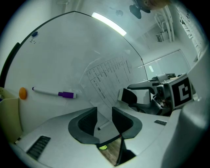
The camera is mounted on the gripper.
- 3D dist the surface at column 74, row 66 to the surface at column 66, row 66: 2.1cm
- depth at the surface at column 74, row 66: 12.1cm
- the surface at column 107, row 89 depth (from camera): 16.8cm
- more distant: the surface at column 124, row 71 or the surface at column 78, row 107: the surface at column 124, row 71
- lens-to-surface at column 66, row 66 distance: 10.9cm
- the surface at column 118, row 105 distance to camera: 18.6cm
